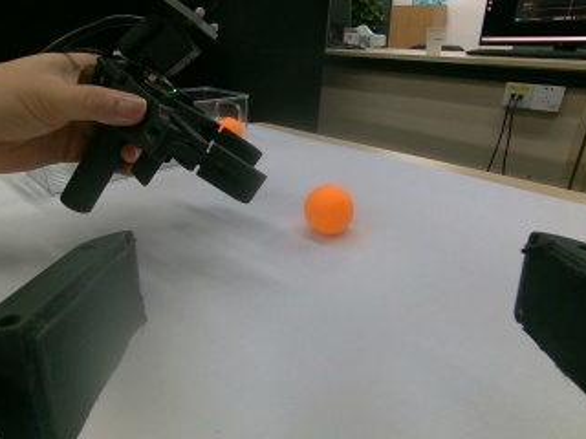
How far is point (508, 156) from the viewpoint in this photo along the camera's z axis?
1471mm

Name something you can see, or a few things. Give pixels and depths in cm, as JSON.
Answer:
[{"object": "socket", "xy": [528, 92], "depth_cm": 133.0}]

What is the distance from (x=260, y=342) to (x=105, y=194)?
0.27 metres

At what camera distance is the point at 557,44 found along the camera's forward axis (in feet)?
4.97

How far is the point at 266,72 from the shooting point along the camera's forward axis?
112.8cm

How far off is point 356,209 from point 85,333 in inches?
12.42

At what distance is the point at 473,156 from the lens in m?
1.55

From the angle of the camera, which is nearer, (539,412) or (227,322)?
(539,412)

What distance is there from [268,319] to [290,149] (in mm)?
351

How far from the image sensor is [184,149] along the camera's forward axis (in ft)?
0.76

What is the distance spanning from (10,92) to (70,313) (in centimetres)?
23.2

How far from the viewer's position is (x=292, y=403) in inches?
7.01

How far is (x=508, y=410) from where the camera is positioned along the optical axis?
0.574 ft

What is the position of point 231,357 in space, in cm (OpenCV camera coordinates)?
(-3.1, 7.1, 20.3)

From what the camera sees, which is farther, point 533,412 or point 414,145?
point 414,145

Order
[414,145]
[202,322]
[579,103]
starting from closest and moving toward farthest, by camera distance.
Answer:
[202,322], [579,103], [414,145]

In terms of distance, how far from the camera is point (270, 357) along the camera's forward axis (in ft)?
0.67

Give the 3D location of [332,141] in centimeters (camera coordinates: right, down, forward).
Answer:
(5.9, -11.7, 60.0)
